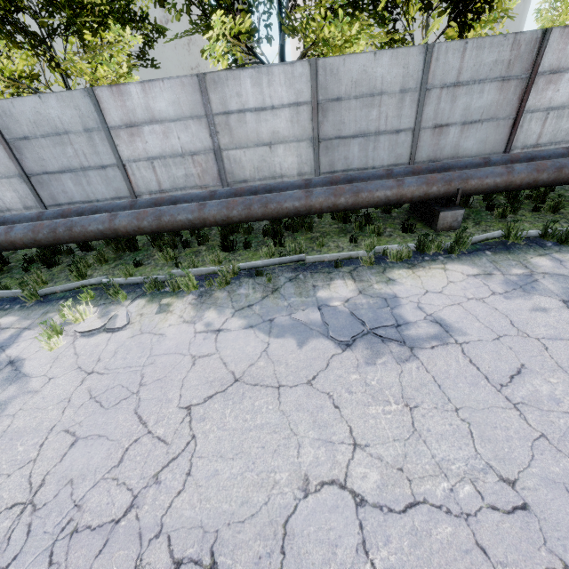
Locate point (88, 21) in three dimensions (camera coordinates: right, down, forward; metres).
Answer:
(-6.89, -9.23, 9.99)

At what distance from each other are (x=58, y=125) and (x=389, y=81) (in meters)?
9.04

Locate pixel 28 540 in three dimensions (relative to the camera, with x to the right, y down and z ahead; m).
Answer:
(-2.41, 2.41, 2.69)

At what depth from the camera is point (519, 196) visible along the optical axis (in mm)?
8031

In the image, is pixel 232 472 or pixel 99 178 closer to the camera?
pixel 232 472

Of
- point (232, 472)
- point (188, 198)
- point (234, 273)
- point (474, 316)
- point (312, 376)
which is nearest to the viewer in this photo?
point (232, 472)

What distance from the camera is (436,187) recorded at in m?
6.21

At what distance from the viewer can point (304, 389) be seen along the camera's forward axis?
369 centimetres

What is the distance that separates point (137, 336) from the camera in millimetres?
4887

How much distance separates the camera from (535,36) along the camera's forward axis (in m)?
7.08

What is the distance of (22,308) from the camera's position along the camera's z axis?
5.98 meters

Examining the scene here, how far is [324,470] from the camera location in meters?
2.90

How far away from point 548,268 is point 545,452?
3.85m

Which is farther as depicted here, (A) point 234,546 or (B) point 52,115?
(B) point 52,115

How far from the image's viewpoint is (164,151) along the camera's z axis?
27.2 ft

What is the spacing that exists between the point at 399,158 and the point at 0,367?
10.5 m

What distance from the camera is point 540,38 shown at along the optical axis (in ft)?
23.4

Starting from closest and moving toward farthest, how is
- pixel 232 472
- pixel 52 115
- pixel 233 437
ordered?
pixel 232 472
pixel 233 437
pixel 52 115

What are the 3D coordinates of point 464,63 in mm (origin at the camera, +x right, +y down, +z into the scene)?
(4645, -5700, 7340)

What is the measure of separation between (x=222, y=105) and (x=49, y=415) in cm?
783

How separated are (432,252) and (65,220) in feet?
26.8

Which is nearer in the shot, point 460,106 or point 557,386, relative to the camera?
point 557,386

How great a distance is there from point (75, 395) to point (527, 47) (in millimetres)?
12269
